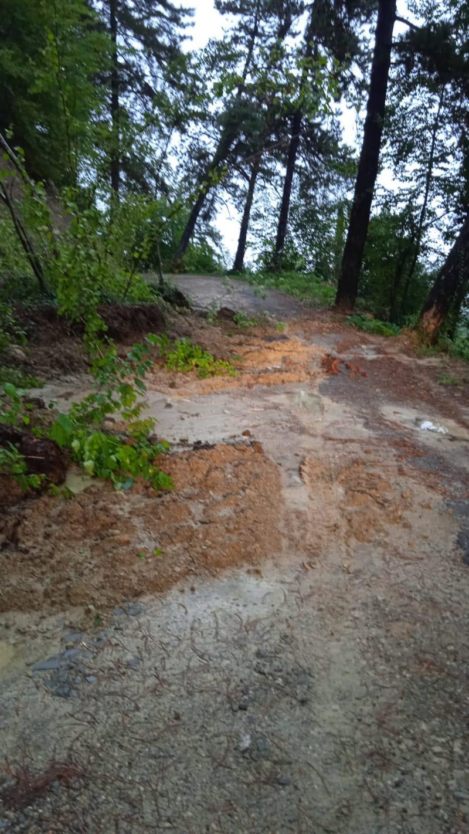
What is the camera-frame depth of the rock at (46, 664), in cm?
209.6
